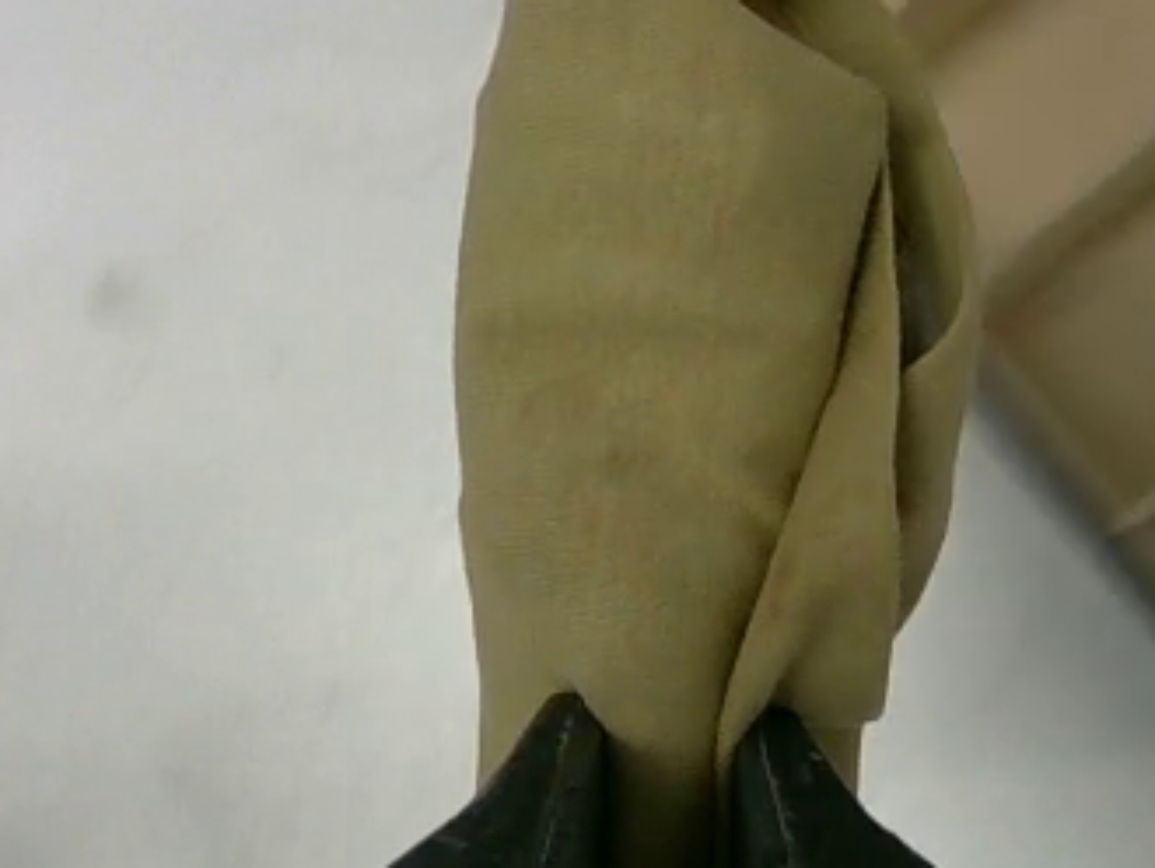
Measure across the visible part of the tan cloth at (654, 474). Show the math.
Physical span ≈ 5.1 cm
Opposite edges: (463, 474), (950, 474)
Span in pixels = 950 - 463 = 487 px
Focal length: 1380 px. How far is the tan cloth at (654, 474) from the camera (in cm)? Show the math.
Distance = focal length * physical span / span in pixels = 1380 * 5.1 / 487 = 14.5 cm
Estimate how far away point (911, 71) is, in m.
0.138
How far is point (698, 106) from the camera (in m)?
0.130
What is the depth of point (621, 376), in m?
0.135
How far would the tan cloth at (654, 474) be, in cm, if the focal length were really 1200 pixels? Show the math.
Distance = focal length * physical span / span in pixels = 1200 * 5.1 / 487 = 12.6 cm
